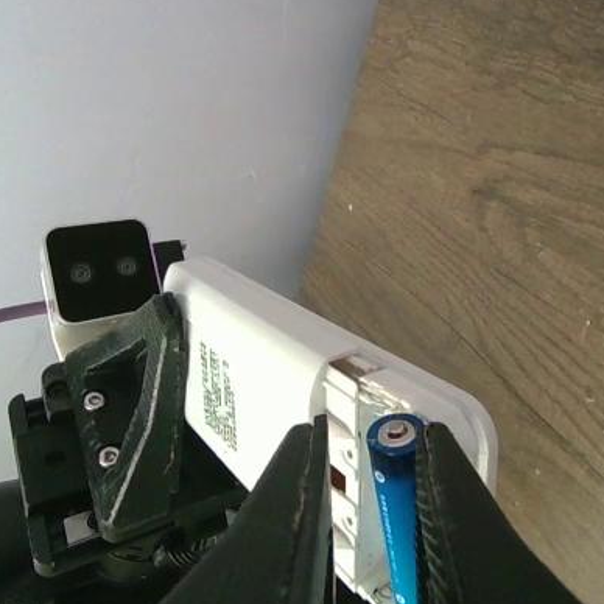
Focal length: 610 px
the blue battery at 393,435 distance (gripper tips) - 5 millimetres
